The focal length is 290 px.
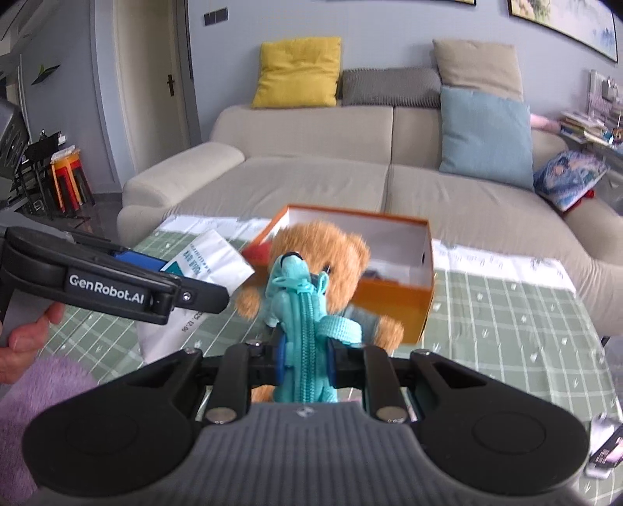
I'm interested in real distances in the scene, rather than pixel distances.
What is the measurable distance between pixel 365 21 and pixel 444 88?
538mm

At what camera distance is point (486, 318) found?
1.490 feet

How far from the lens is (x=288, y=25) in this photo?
1.184 metres

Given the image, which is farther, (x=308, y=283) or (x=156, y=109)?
(x=156, y=109)

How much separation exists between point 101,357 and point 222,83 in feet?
5.414

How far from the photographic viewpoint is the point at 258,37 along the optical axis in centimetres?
126.4

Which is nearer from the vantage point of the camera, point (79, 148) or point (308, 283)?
point (308, 283)

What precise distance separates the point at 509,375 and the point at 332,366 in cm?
42.7

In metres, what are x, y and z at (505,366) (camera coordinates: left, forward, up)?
(-0.318, 0.367, -0.166)

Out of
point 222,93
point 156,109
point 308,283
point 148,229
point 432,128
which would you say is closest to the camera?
point 308,283

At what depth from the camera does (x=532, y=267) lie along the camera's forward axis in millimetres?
566

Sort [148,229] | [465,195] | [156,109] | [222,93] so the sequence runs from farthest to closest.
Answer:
[156,109]
[222,93]
[148,229]
[465,195]

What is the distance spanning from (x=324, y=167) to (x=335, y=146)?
0.218 metres

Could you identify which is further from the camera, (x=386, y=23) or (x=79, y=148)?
(x=79, y=148)

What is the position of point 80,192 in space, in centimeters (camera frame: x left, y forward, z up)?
(219.3, 213.6, 67.3)

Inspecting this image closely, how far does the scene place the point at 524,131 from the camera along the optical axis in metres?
0.899

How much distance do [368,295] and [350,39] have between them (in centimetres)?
141.1

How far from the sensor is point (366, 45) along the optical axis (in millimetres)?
1152

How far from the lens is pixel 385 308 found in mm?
395

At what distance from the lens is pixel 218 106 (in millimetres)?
1569

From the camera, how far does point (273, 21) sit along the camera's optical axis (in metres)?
1.186

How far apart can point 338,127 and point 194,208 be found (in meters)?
0.759

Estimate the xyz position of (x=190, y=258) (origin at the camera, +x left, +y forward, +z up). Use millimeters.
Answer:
(83, 198, 3)
